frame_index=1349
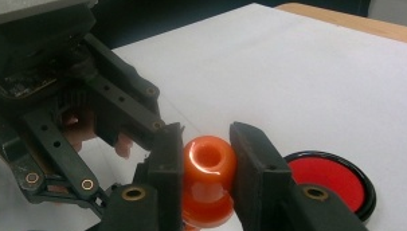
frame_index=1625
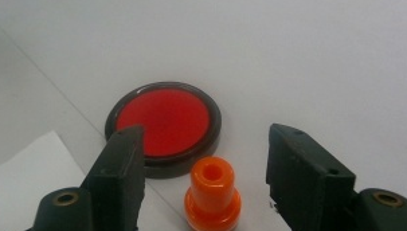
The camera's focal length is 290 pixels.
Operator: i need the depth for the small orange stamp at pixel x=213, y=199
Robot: 9.7 centimetres
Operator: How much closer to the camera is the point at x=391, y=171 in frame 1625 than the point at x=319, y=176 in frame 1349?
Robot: 5.6 centimetres
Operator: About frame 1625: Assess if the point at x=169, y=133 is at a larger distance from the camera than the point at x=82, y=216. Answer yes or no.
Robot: yes
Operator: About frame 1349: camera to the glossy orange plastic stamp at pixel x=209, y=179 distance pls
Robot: 9.0 centimetres
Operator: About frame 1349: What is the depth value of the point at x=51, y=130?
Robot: 12.7 centimetres
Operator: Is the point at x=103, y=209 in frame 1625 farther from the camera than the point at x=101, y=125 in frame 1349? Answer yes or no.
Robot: no
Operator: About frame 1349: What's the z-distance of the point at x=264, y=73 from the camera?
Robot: 37.0 centimetres
